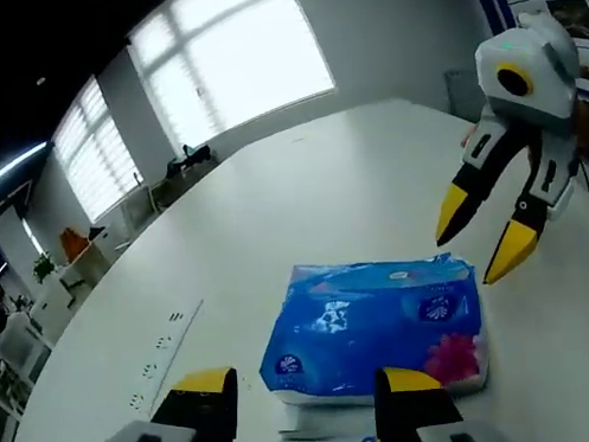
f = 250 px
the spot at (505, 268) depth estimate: 12 centimeters
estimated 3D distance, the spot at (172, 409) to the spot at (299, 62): 239 centimeters
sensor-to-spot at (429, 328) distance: 10 centimeters
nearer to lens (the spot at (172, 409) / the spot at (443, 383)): The spot at (172, 409)
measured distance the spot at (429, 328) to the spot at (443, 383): 4 centimeters
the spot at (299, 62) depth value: 192 centimeters
